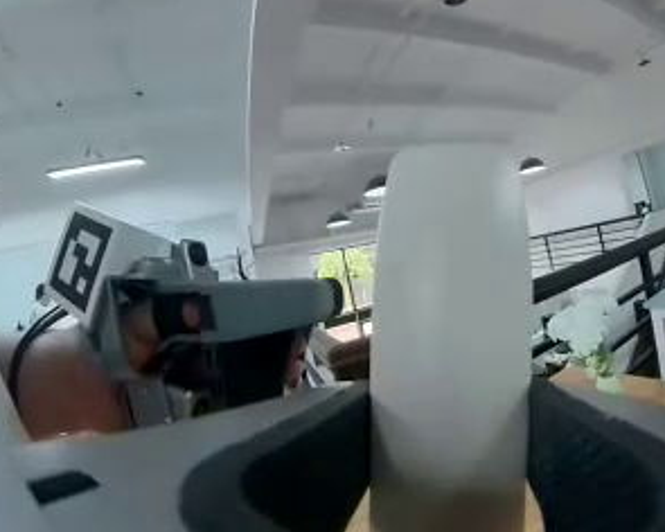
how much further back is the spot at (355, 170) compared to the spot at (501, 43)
11.9 ft.
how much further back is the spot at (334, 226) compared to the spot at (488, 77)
9.6 ft.
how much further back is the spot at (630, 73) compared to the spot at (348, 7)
2.8 ft.
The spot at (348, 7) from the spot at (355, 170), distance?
13.8 ft.
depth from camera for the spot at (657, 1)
6.8 ft.
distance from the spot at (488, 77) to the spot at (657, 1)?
9.0 ft.
